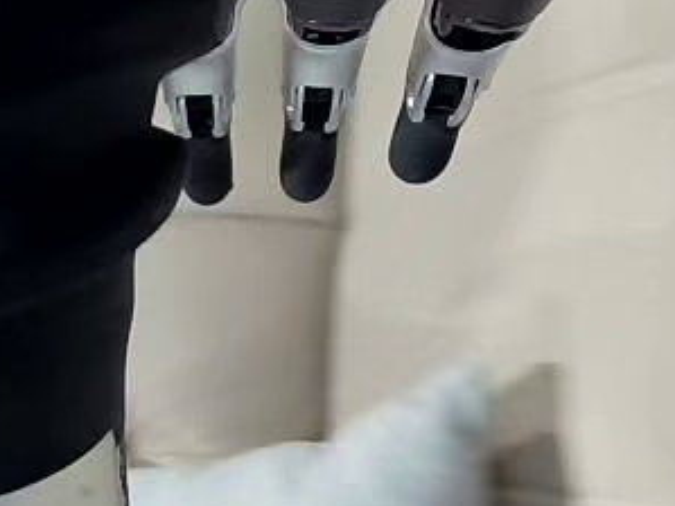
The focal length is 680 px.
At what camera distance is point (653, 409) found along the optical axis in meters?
0.269

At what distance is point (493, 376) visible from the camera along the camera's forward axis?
1.113ft

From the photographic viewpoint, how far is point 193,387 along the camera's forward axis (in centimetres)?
48.5

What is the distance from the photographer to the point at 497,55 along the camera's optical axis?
14.6 centimetres

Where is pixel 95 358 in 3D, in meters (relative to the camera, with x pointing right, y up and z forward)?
(-0.022, -0.009, 0.059)

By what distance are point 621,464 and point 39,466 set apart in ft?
0.861

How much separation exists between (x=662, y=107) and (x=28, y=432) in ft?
0.942

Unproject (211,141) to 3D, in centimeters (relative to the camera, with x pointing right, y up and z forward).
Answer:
(-3.0, 2.7, 16.5)

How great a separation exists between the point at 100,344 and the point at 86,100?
0.073ft

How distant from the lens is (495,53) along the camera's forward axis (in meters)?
0.144

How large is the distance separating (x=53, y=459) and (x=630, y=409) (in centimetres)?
26.1

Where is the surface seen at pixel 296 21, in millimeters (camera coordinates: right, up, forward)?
(-9, 48, 149)

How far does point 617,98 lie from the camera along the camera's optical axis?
31.2cm

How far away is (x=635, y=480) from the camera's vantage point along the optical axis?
0.883ft

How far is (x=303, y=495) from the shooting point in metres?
0.310

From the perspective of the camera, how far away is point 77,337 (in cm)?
5.6
